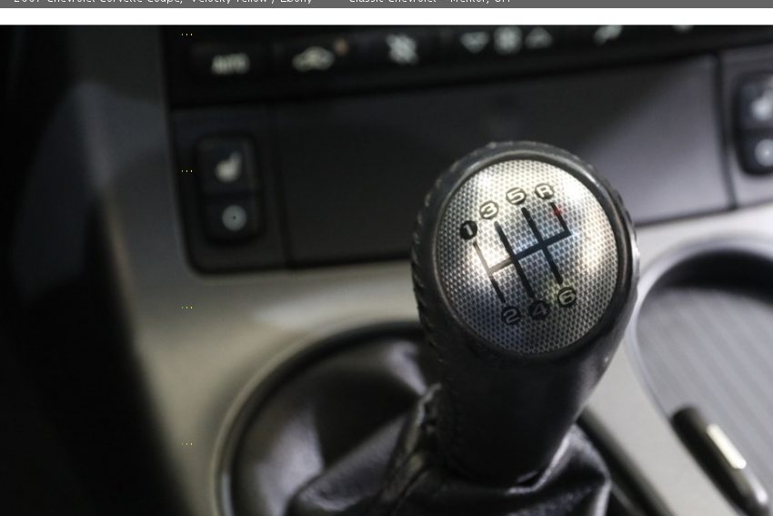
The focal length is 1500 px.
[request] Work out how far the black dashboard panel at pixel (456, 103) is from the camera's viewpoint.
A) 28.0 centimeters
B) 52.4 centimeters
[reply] B
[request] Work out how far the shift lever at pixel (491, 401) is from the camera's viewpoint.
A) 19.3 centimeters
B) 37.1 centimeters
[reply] B
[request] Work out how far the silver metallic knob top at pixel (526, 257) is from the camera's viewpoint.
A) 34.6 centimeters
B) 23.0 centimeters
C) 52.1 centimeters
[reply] A
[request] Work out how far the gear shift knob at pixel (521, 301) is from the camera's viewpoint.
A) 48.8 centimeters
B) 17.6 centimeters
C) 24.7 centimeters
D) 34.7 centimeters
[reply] D
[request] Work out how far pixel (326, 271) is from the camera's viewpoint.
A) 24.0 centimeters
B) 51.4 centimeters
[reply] B
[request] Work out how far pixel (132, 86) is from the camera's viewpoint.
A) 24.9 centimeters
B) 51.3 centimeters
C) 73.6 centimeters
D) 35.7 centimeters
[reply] B
